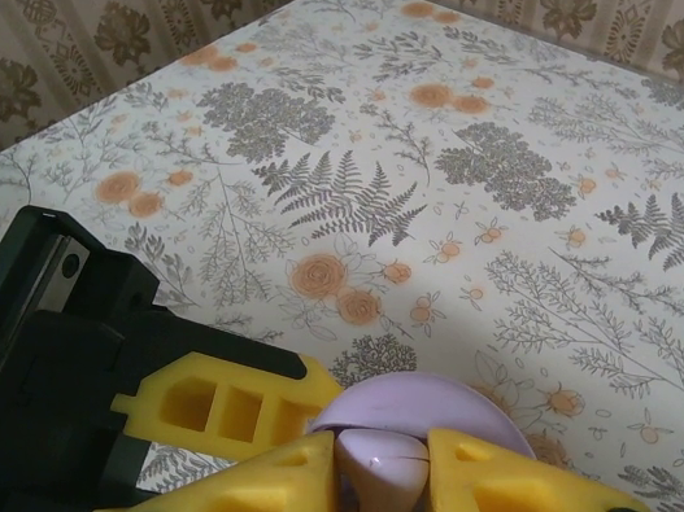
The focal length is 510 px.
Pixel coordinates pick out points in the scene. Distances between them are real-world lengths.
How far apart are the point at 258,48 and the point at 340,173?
0.810ft

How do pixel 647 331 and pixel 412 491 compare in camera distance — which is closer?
pixel 412 491

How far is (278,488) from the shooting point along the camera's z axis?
71 mm

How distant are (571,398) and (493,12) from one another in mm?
510

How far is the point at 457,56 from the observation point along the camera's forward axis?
539mm

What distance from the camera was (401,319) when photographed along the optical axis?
13.42 inches

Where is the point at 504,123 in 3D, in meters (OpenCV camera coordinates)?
(0.150, -0.122, 0.460)

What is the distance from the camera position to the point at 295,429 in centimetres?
11.4

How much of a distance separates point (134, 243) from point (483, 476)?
1.296ft

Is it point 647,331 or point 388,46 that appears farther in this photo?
point 388,46

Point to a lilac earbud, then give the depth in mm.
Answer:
(393, 473), 85 mm

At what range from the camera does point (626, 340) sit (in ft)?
1.02

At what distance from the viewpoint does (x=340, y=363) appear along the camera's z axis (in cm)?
32.6

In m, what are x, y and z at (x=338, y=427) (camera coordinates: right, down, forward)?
(-0.001, 0.032, 0.094)

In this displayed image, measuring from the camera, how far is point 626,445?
271 mm

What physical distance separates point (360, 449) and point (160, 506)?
1.33 inches

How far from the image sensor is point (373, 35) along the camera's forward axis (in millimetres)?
586
